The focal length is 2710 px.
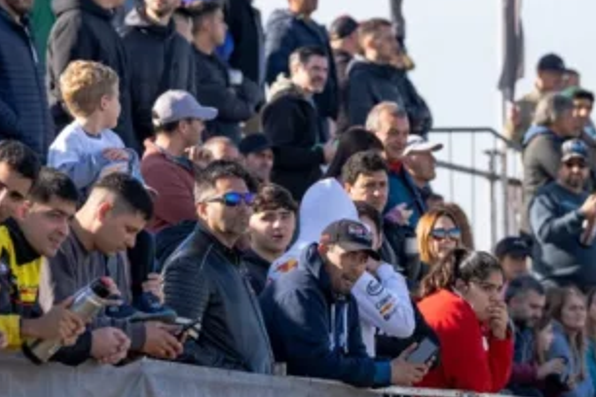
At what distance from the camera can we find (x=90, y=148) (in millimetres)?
12064

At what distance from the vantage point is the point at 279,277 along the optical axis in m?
11.0

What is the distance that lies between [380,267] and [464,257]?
71cm

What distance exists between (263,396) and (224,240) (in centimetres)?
65

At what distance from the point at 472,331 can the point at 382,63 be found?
6.52 metres

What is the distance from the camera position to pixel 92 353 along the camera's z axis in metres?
9.21

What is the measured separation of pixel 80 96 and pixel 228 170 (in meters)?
1.67

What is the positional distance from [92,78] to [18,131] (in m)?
1.07

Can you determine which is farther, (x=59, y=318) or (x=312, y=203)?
(x=312, y=203)

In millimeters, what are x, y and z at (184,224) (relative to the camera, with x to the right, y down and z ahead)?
(-500, 116, 11971)

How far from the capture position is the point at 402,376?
1077 centimetres

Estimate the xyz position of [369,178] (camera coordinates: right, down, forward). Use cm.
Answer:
(34, -10, 1308)

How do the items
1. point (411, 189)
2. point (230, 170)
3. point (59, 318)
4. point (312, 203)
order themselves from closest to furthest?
point (59, 318)
point (230, 170)
point (312, 203)
point (411, 189)

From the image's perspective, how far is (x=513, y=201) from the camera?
22.4 m

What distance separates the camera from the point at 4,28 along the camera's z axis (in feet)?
43.6

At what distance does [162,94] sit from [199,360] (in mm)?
4095

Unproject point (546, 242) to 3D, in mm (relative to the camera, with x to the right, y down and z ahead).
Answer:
(1604, 282, 17489)

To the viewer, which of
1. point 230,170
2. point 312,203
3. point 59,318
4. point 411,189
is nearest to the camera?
point 59,318

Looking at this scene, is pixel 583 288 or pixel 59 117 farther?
pixel 583 288

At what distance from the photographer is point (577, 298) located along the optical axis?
15345 millimetres

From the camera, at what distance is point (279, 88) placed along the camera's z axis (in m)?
16.7

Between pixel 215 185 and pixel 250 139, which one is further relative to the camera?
pixel 250 139

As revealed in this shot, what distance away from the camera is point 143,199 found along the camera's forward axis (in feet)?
32.7
